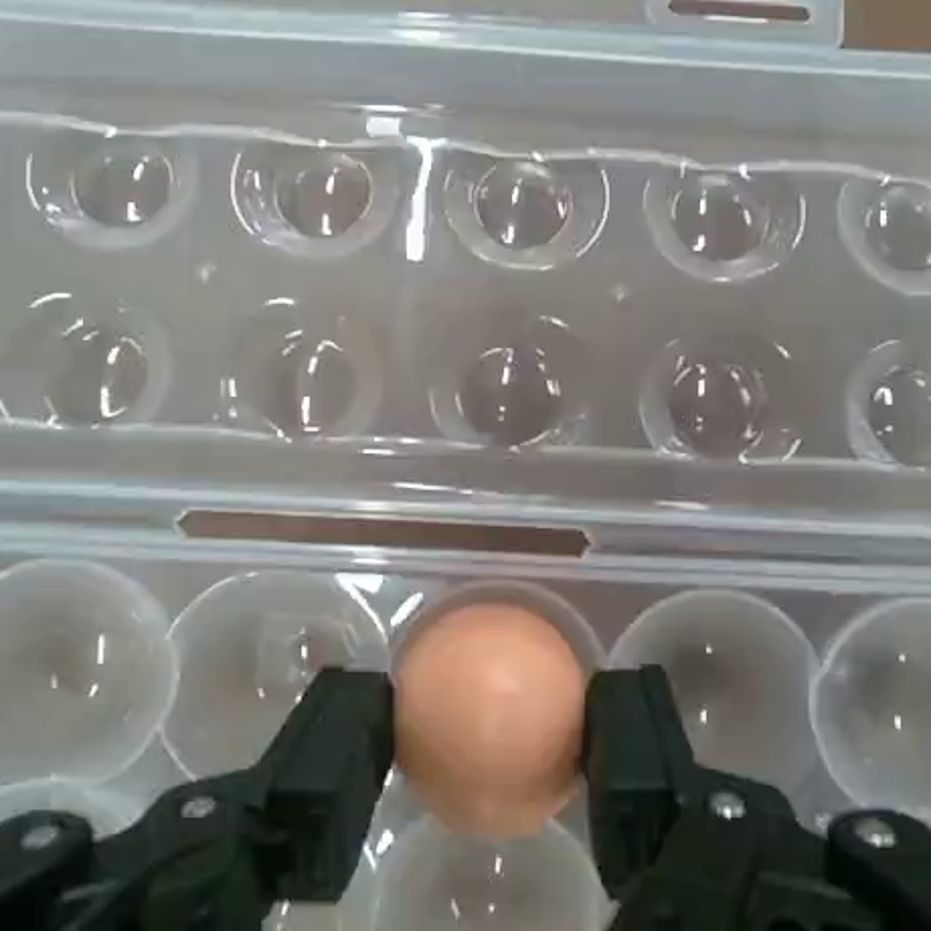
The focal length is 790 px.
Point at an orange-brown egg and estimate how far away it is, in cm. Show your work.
Position in the image: (488, 719)
Opposite edges: (490, 604), (490, 836)
Span in the image = 836 − 604 = 232 px
Actual span ≈ 3.9 cm
Distance = focal length × actual span ÷ span in the image = 790 × 3.9 ÷ 232 = 13.3 cm
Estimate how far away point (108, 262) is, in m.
0.180
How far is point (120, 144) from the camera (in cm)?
18.3
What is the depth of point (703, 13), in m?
0.176
